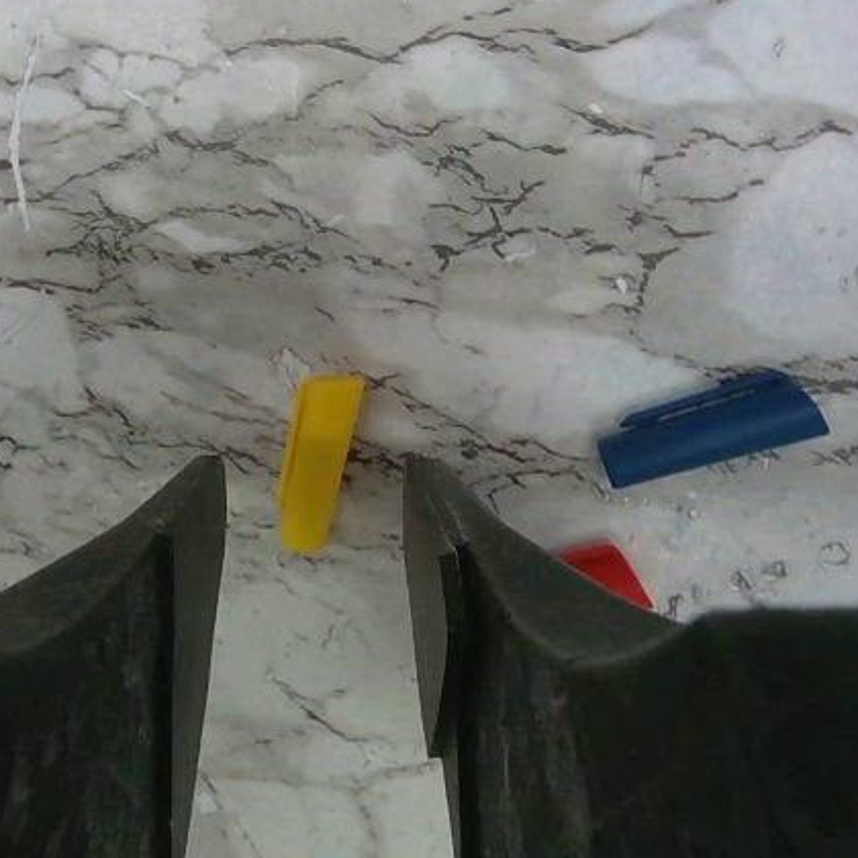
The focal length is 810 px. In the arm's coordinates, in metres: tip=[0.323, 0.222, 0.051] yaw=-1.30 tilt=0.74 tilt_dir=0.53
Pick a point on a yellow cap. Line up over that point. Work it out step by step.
Yellow cap: pixel (327, 407)
Going straight down, the gripper lands at: (346, 434)
Gap right in the picture ≈ -0.004 m
Gap up in the picture ≈ 0.006 m
Picture right, in the arm's axes = (cos(yaw), sin(yaw)) = (cos(-1.30), sin(-1.30)) = (0.267, -0.964)
Picture up, in the arm's axes = (-sin(yaw), cos(yaw)) = (0.964, 0.267)
Move = gap right × picture right + gap up × picture up = -0.004 × (0.267, -0.964) + 0.006 × (0.964, 0.267) = (0.005, 0.005) m
Goal = tip + move = (0.323, 0.222) + (0.005, 0.005) = (0.328, 0.227) m
Distance to move = √(0.005² + 0.005²) = 0.007 m
Lined up before the move (within 0.02 m)? 0.007 < 0.02, so yes
